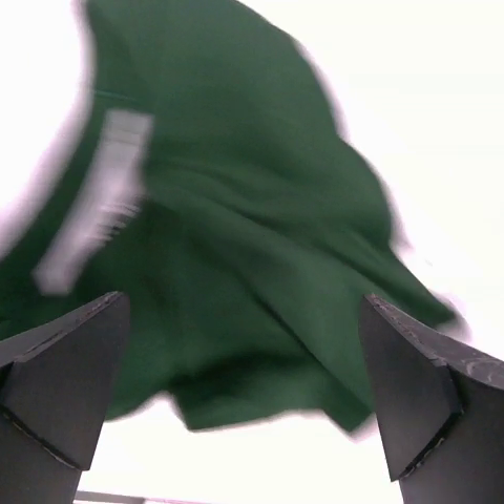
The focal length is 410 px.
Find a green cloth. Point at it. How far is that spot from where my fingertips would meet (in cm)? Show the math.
Where the fingertips would meet: at (241, 302), depth ≈ 14.9 cm
Green cloth: at (234, 210), depth ≈ 23.5 cm
Ahead = object depth - fingertip depth = 23.5 - 14.9 = 8.6 cm
Right of the fingertips ≈ -0.7 cm
Down from the fingertips ≈ -4.3 cm
Straight-line distance = √(ahead² + right² + down²) = √(8.6² + (-0.7)² + (-4.3)²) = 9.6 cm
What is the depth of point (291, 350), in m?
0.274
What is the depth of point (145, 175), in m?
0.218
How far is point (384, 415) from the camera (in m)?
0.120
